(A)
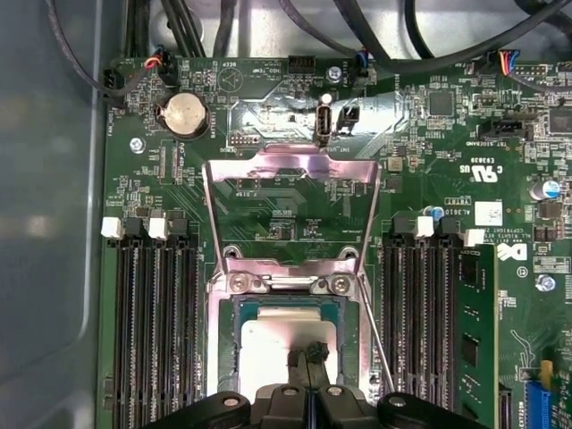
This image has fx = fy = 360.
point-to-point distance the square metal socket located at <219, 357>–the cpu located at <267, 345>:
2.5 cm
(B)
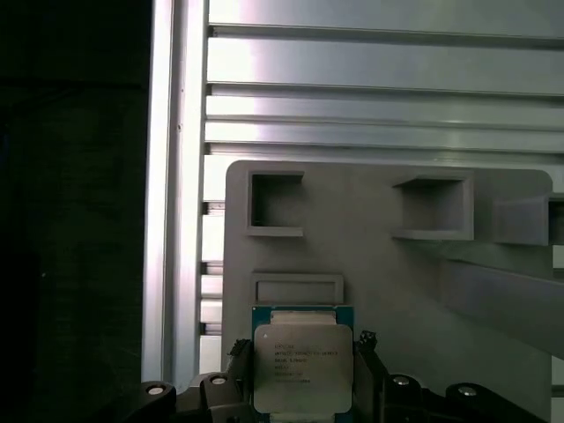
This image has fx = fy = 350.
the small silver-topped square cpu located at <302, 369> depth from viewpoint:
15.0 cm
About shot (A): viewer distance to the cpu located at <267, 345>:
16.0 cm
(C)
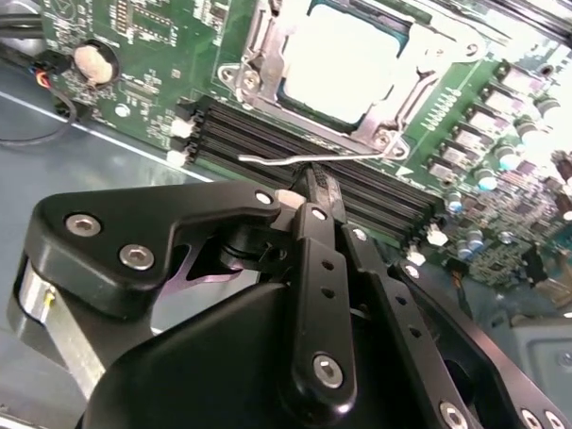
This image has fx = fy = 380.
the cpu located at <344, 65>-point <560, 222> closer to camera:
The cpu located at <344, 65>
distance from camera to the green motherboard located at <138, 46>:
18.4 cm
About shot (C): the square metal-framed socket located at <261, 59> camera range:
17.0 cm
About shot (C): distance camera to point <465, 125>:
17.4 cm
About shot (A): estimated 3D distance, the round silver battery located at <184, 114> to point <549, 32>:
19.3 cm
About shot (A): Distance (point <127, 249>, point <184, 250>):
2.7 cm
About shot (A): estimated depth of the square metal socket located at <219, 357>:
16.6 cm
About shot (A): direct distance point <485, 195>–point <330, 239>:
7.8 cm
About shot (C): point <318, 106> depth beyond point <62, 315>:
10.7 cm
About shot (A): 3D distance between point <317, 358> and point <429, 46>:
16.7 cm
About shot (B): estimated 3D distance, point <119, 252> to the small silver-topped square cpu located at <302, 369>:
104.6 cm
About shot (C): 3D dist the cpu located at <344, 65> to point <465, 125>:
6.4 cm
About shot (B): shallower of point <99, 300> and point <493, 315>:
Point <493, 315>
